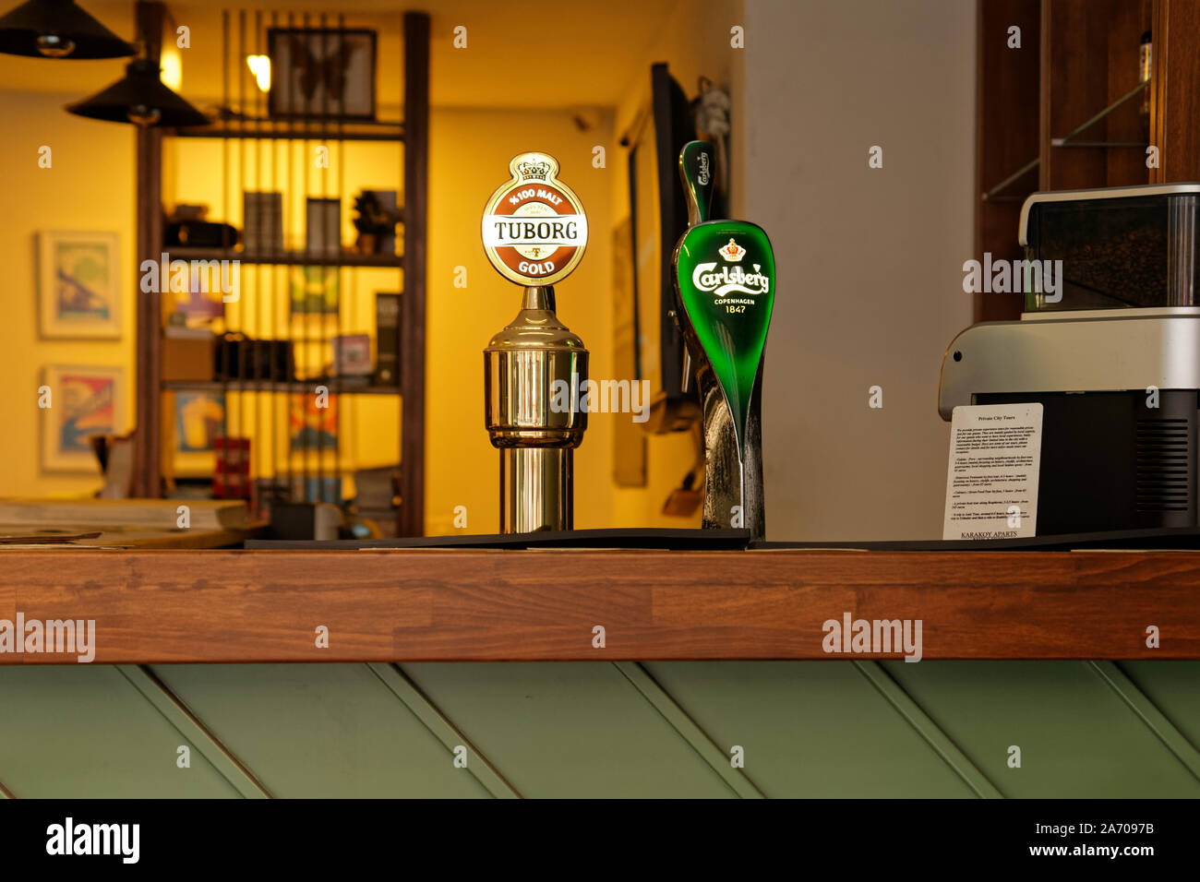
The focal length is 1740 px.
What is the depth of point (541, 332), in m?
1.964
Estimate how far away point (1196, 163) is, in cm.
262.7
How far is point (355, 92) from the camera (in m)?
4.174
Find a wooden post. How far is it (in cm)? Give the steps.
Location: (414, 275)
Edge pixels: (411, 534), (418, 12)
Size in the image = √((418 - 411)² + (534 - 12)²) = 522 px
Physical size ≈ 126.3 cm
Distance from the camera = focal length · physical size / size in the image = 1740 · 126.3 / 522 = 421.0 cm
